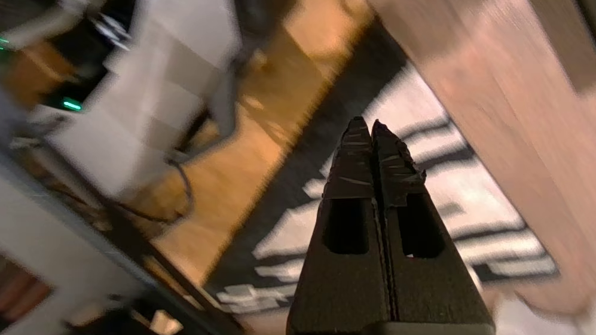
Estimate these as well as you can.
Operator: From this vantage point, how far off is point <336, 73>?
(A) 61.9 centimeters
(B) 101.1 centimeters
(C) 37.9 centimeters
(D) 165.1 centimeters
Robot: (A) 61.9 centimeters
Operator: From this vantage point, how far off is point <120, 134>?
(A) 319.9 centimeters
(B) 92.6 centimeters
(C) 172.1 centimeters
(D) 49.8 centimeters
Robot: (D) 49.8 centimeters
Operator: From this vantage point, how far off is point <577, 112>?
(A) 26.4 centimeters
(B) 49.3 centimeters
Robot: (B) 49.3 centimeters
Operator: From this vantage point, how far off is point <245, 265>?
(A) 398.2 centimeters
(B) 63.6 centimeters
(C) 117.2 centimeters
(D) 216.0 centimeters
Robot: (C) 117.2 centimeters
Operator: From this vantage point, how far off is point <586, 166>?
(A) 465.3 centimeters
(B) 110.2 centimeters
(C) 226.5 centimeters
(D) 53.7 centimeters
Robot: (D) 53.7 centimeters
